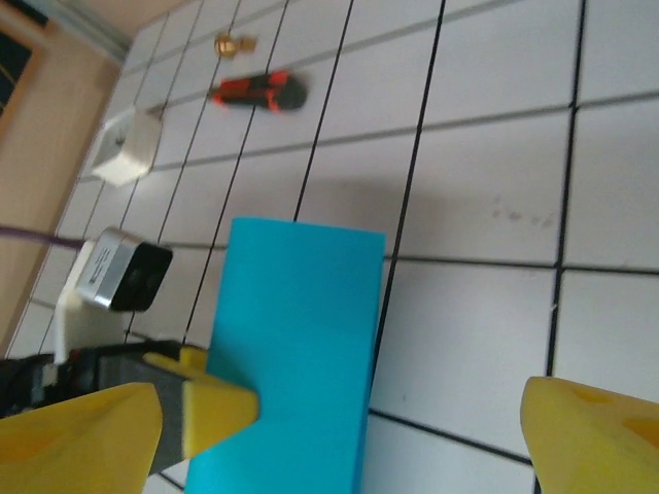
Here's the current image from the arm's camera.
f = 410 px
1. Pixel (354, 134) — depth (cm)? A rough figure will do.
I'd say 34cm.
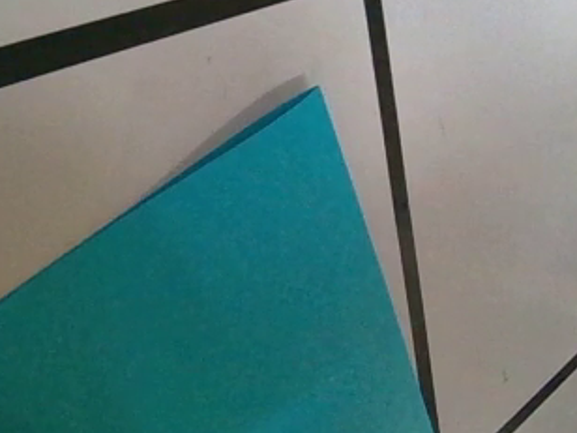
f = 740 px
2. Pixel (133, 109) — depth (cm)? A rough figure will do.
I'd say 9cm.
